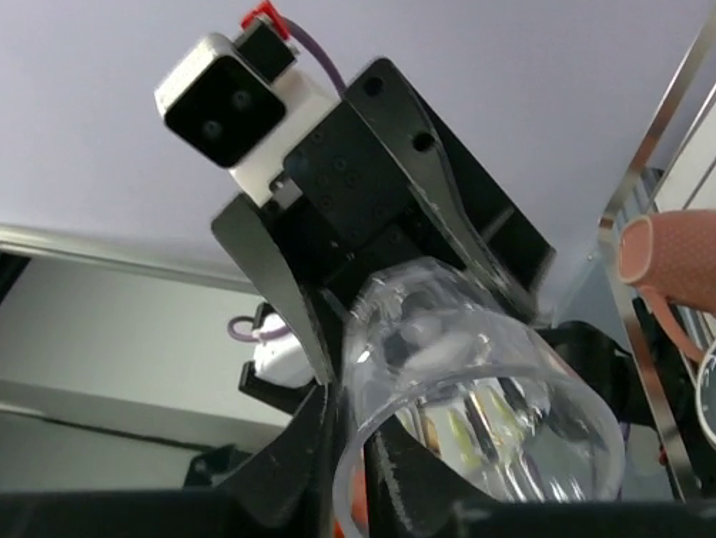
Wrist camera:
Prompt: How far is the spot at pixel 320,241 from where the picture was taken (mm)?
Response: 240 mm

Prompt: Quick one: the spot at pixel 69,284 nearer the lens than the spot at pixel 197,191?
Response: No

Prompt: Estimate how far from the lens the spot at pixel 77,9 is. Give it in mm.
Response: 609 mm

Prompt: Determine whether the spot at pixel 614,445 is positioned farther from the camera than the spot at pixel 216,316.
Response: No

